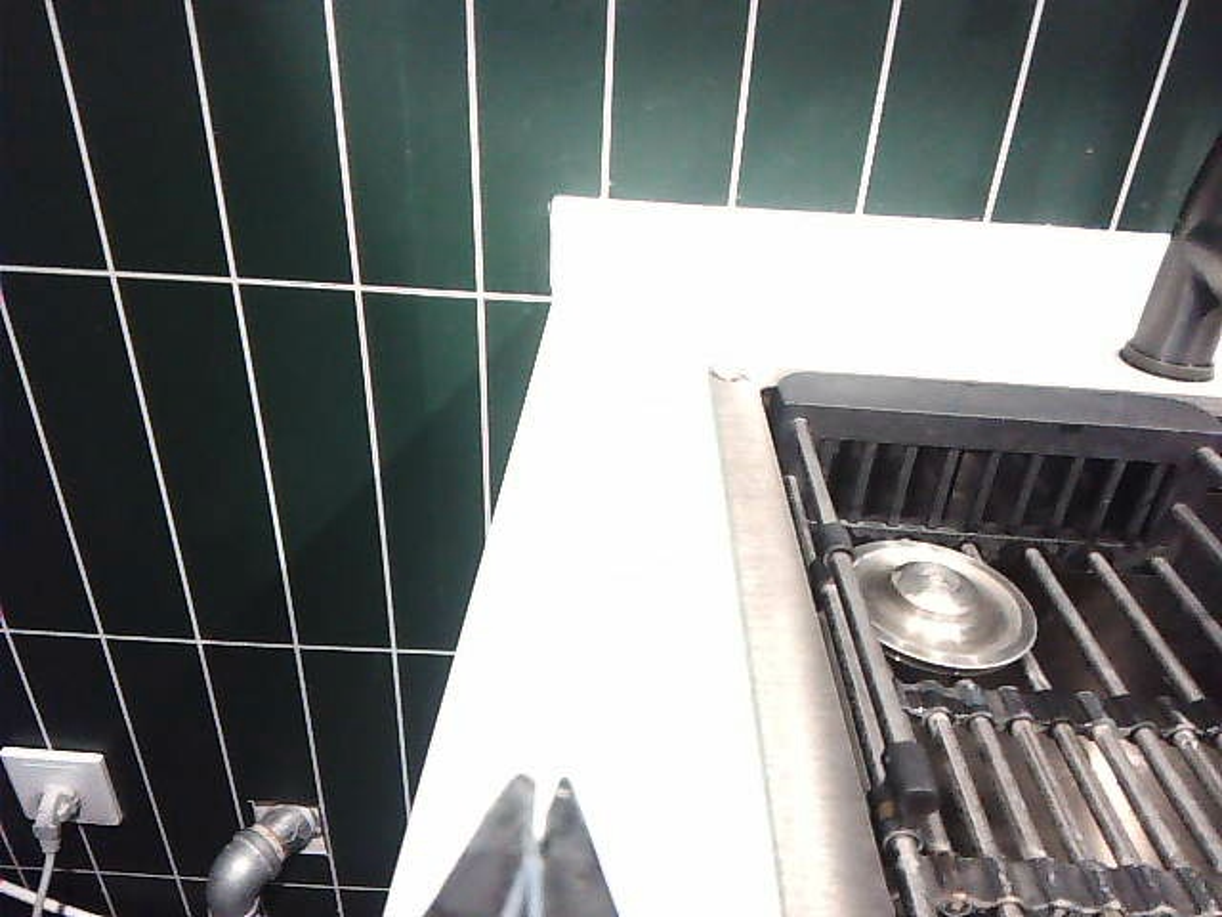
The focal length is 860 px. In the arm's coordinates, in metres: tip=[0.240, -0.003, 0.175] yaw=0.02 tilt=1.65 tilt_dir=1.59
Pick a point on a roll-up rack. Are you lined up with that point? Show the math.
Roll-up rack: pixel (1012, 767)
Going straight down, the gripper lands: below the picture
Error right in the picture ≈ 0.158 m
Error up in the picture ≈ 0.178 m
Picture right, in the arm's axes = (cos(yaw), sin(yaw)) = (cos(0.02), sin(0.02)) = (1.000, 0.020)
Picture up, in the arm's axes = (-sin(yaw), cos(yaw)) = (-0.020, 1.000)
Move = error right × picture right + error up × picture up = 0.158 × (1.000, 0.020) + 0.178 × (-0.020, 1.000) = (0.154, 0.181) m
Target = tip + move = (0.240, -0.003) + (0.154, 0.181) = (0.394, 0.178) m
Length of the move = √(0.154² + 0.181²) = 0.238 m
Lined up (within 0.02 m)? 0.238 ≥ 0.02, so no
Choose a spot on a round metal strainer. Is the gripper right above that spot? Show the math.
Round metal strainer: pixel (940, 604)
Going straight down, the gripper lands: below the picture
Error right in the picture ≈ 0.146 m
Error up in the picture ≈ 0.241 m
Picture right, in the arm's axes = (cos(yaw), sin(yaw)) = (cos(0.02), sin(0.02)) = (1.000, 0.020)
Picture up, in the arm's axes = (-sin(yaw), cos(yaw)) = (-0.020, 1.000)
Move = error right × picture right + error up × picture up = 0.146 × (1.000, 0.020) + 0.241 × (-0.020, 1.000) = (0.141, 0.244) m
Target = tip + move = (0.240, -0.003) + (0.141, 0.244) = (0.381, 0.241) m
Length of the move = √(0.141² + 0.244²) = 0.282 m
Lined up (within 0.02 m)? 0.282 ≥ 0.02, so no
